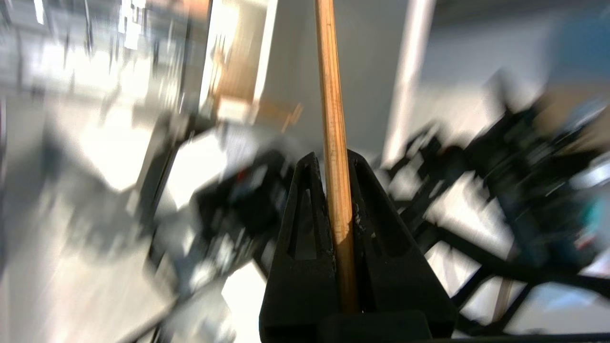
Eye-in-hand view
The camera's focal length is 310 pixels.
Question: Where along the depth axis is the surface at column 193, row 328, counting from the camera? Answer in a sentence.
Answer: The camera is 472 millimeters from the surface at column 193, row 328.

Question: Given 200 millimeters, is the surface at column 238, row 290 nearer the camera than that?
Answer: No.

Question: Find the depth of the surface at column 213, row 303. Tell me briefly.
Answer: Looks like 483 millimeters.

